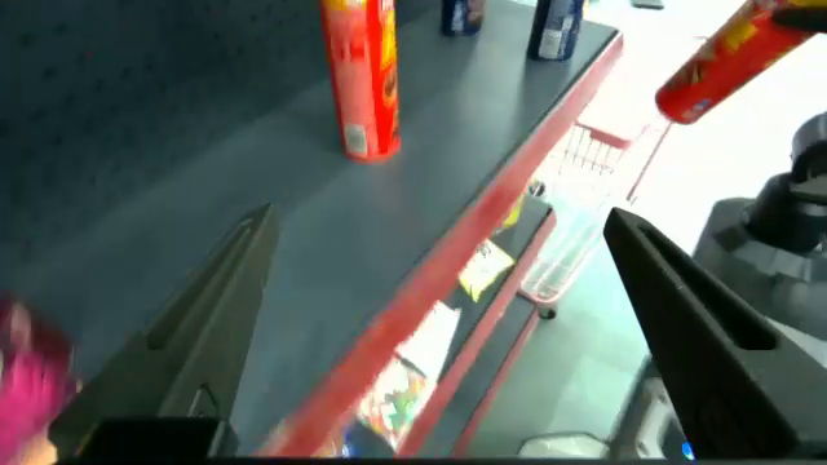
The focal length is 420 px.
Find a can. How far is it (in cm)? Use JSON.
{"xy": [357, 20], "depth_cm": 36.3}
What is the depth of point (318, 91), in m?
0.57
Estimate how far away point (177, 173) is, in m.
0.46
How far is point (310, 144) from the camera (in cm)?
49.2
